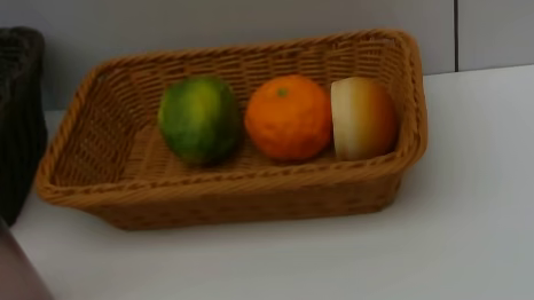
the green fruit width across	5.9 centimeters
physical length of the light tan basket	26.0 centimeters
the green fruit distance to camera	49.6 centimeters
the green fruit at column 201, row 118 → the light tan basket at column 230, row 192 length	8.6 centimeters
